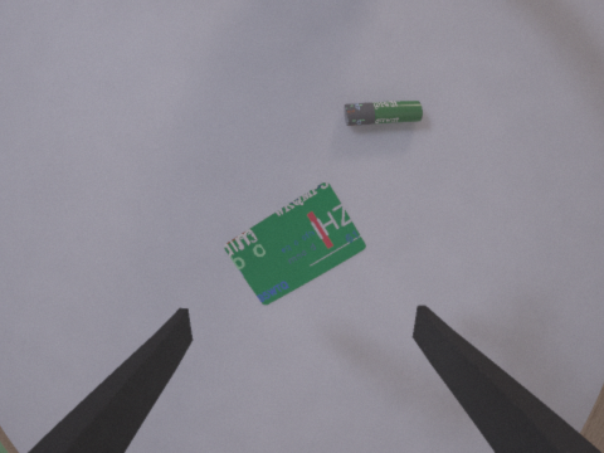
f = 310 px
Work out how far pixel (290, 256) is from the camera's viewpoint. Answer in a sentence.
The range from the camera to pixel (290, 256) is 21.0 cm.

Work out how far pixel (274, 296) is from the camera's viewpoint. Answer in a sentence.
The range from the camera to pixel (274, 296) is 21.6 cm.

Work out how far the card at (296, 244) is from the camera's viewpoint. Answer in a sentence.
The range from the camera to the card at (296, 244) is 20.8 cm.

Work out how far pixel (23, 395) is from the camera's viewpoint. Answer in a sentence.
The range from the camera to pixel (23, 395) is 27.1 cm.

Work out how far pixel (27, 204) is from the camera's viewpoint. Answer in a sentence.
The range from the camera to pixel (27, 204) is 21.2 cm.

